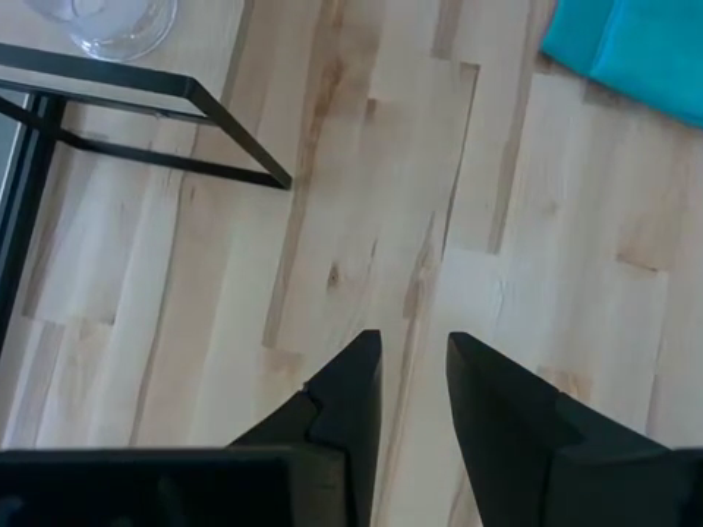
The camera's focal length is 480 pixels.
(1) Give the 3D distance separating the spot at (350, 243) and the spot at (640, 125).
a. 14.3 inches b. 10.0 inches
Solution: b. 10.0 inches
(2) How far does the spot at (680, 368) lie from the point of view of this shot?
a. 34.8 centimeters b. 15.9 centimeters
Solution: a. 34.8 centimeters
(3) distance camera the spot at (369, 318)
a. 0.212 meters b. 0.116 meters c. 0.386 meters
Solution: c. 0.386 meters
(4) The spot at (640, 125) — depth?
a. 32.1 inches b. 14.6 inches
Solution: b. 14.6 inches
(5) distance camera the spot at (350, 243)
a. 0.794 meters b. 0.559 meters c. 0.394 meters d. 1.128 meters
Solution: c. 0.394 meters
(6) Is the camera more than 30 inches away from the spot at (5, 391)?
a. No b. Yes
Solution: a. No
